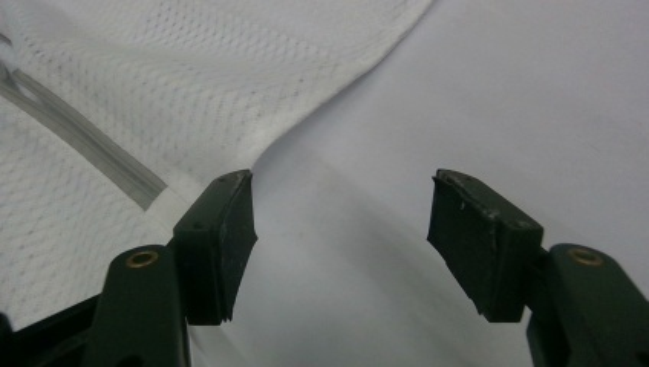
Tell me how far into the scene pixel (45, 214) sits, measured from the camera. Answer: 16.2 cm
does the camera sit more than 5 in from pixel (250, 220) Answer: no
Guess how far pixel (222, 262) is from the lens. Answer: 7.1 cm
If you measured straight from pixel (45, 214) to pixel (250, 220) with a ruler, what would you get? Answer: 13.2 cm
